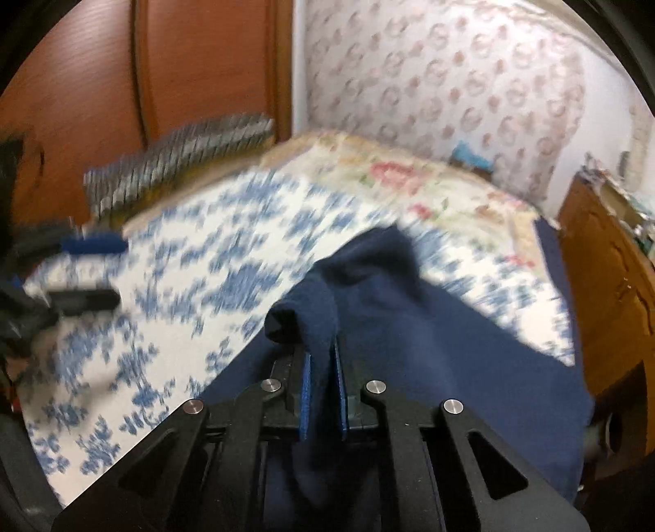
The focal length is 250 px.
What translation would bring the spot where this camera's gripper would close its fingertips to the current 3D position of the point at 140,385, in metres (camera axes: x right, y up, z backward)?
(-0.137, -0.049, -0.010)

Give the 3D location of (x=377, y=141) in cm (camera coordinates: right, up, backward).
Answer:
(46.3, 107.8, -186.4)

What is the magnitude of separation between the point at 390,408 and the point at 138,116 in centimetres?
101.9

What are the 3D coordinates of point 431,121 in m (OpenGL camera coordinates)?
(0.837, 1.139, -1.538)

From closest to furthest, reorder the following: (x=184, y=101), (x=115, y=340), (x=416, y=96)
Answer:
1. (x=115, y=340)
2. (x=184, y=101)
3. (x=416, y=96)

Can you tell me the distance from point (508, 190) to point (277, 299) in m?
2.090

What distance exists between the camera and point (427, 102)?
145.1 centimetres

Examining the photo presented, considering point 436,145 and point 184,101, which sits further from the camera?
point 436,145

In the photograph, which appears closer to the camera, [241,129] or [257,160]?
[241,129]

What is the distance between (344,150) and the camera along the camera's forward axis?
3.899 feet

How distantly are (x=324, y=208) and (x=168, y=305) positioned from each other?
20.6cm

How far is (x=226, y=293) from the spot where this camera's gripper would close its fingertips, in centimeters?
11.3

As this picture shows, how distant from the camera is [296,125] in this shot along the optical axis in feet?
6.913

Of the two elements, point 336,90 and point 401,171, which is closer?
point 401,171

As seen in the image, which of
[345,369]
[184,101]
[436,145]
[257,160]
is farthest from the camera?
[436,145]

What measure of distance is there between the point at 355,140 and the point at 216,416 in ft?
4.830

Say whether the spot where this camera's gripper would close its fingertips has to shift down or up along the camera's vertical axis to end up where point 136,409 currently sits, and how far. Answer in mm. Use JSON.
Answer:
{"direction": "down", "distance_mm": 63}

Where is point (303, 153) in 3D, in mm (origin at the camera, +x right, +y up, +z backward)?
(-86, 556, -1097)

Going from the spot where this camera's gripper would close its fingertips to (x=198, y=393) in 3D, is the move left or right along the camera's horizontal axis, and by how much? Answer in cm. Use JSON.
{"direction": "left", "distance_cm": 8.4}

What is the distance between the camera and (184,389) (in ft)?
0.471

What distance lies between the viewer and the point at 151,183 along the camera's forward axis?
25.8 cm

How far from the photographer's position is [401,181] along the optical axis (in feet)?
3.238

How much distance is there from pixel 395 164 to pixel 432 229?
98.5cm

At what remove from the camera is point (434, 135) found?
1600 mm

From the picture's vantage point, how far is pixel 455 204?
889mm

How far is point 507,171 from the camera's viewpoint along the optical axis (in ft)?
4.666

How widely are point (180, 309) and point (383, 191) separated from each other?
2.849ft
